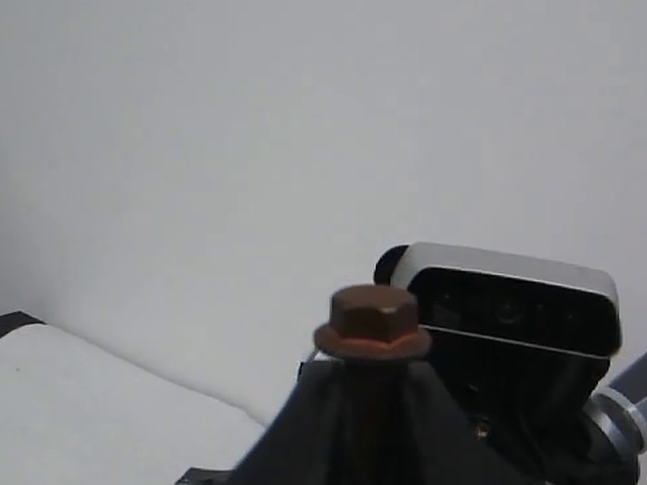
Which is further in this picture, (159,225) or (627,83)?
(159,225)

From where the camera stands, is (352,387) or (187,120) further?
(187,120)

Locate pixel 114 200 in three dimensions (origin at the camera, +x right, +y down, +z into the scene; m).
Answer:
(-0.233, -0.048, 0.746)

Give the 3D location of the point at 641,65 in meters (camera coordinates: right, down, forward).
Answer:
(0.266, -0.149, 0.536)

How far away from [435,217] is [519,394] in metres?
0.414

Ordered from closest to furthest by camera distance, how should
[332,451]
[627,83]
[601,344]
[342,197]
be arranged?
1. [332,451]
2. [601,344]
3. [627,83]
4. [342,197]

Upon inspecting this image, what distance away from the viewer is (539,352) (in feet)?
0.707

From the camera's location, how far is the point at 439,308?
217 mm

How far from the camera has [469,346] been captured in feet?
0.720

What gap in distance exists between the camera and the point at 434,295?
0.711 ft

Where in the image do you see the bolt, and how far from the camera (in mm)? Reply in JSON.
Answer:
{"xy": [371, 320], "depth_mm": 105}

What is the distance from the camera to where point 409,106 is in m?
0.609

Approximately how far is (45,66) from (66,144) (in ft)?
0.281

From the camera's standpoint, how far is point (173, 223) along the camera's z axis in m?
0.729

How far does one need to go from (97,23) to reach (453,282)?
0.605 meters

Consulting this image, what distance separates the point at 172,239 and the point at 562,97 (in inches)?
17.01

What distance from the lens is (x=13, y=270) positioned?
81.9 centimetres

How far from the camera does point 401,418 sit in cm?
10.0
